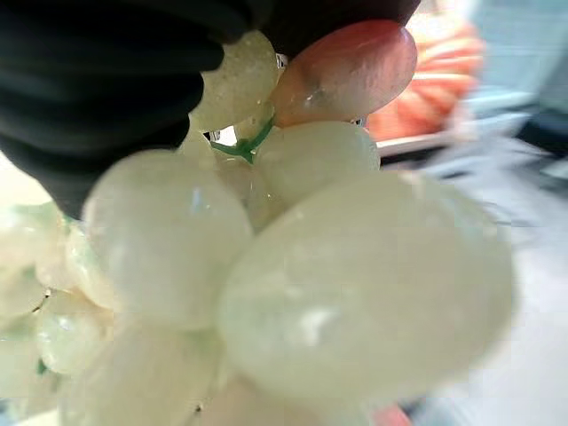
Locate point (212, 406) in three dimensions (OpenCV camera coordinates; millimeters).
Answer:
(-11, 33, 51)

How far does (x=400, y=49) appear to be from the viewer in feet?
0.210

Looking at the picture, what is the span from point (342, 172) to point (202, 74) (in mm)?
39

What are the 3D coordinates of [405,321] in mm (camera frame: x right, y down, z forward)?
(23, 16, 48)

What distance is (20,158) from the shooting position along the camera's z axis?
52mm

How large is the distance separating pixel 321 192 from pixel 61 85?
5.0cm

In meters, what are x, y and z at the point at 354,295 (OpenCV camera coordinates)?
(0.014, 0.012, 0.048)

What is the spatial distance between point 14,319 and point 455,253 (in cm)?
10.5

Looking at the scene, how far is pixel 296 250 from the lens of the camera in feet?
0.173

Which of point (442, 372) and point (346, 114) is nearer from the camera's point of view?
point (442, 372)

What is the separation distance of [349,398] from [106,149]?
0.062 m

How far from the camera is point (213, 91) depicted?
0.219ft

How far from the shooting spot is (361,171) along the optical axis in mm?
66

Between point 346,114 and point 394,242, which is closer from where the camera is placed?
point 394,242

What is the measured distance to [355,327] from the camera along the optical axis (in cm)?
4.7

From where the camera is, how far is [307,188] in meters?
0.067

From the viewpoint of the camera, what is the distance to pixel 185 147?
0.071 meters

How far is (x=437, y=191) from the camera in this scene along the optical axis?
5.3cm

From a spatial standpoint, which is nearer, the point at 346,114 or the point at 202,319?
the point at 202,319
